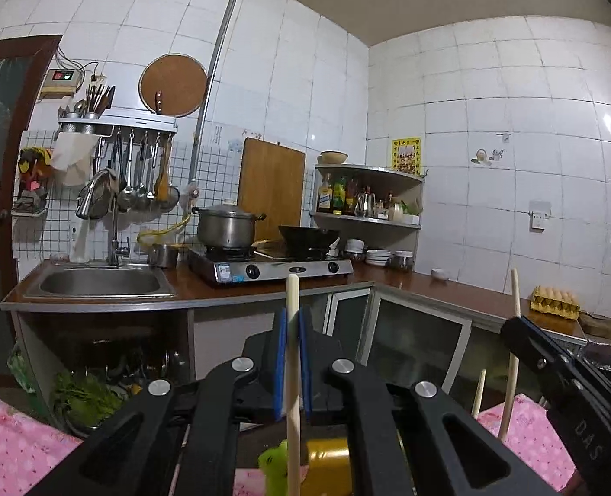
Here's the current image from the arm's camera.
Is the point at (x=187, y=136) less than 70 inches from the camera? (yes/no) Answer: Yes
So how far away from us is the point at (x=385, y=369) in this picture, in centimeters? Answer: 127.5 centimeters
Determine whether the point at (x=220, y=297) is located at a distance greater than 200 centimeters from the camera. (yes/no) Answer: No
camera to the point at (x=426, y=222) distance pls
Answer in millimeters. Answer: 1665 millimeters
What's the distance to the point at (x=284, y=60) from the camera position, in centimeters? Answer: 143.5 centimeters
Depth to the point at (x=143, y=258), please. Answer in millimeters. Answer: 1073 millimeters
